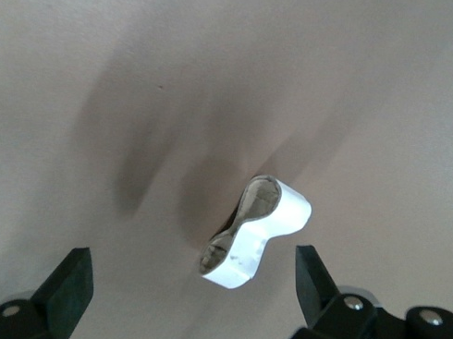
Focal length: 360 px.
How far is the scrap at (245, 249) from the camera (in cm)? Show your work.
True size ≈ 5.7 cm
Opposite edges: (222, 285), (288, 186)
Size in pixels = √((288 − 222)² + (285 − 186)²) = 119 px
Distance = focal length × true size ÷ size in pixels = 360 × 5.7 ÷ 119 = 17.2 cm
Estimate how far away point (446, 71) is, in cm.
18.9
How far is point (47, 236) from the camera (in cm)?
16.5
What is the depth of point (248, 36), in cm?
16.1
